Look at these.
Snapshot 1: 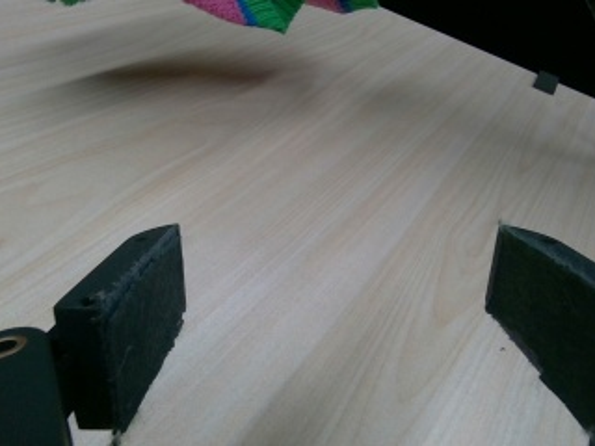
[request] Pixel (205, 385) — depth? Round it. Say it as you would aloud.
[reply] fifteen centimetres
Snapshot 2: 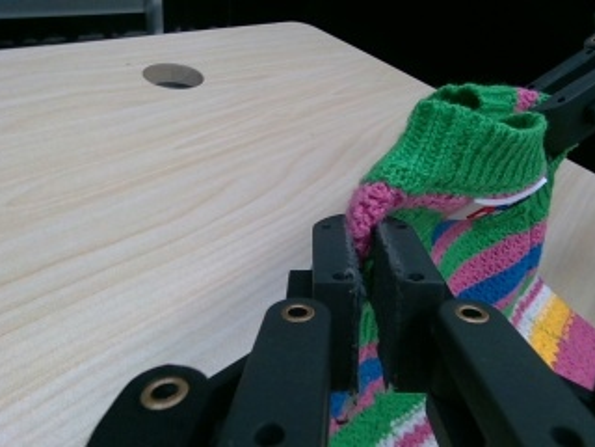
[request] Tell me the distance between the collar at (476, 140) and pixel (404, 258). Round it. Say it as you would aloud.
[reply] five centimetres
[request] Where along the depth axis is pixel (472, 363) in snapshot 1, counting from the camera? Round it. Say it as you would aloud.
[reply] seventeen centimetres
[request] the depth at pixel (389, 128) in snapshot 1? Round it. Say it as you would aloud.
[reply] twenty-nine centimetres
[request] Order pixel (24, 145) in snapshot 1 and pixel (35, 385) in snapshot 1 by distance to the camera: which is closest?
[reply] pixel (35, 385) in snapshot 1
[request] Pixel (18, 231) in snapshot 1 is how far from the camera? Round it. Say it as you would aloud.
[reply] eighteen centimetres
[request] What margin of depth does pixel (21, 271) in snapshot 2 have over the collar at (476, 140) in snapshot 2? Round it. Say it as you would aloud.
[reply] seven centimetres
